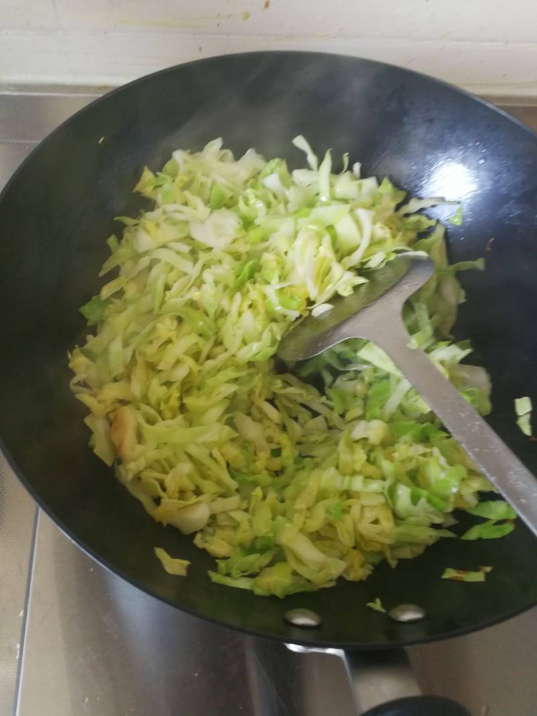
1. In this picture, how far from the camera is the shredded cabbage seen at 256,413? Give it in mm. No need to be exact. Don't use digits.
four hundred thirty-two millimetres
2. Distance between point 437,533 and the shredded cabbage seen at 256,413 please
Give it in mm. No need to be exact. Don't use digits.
one hundred nine millimetres
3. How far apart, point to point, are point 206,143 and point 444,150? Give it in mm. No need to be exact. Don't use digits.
one hundred thirty-two millimetres
